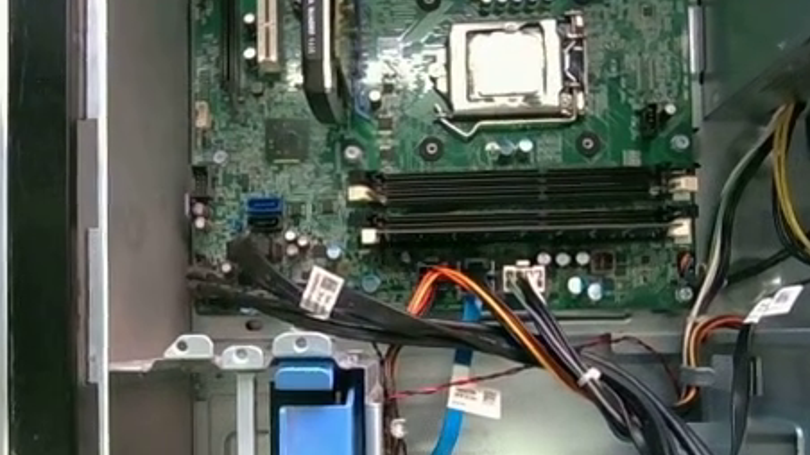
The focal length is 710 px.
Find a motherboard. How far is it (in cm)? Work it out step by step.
Pixel: (441, 76)
Edges: (192, 100), (690, 100)
Size in pixels = 690 - 192 = 498 px
True size ≈ 24.2 cm
Distance = focal length × true size / size in pixels = 710 × 24.2 / 498 = 34.5 cm
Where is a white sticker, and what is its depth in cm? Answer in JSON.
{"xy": [472, 400], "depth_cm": 30.4}
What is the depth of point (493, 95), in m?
0.340
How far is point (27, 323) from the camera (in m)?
0.198
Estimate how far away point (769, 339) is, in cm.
25.9
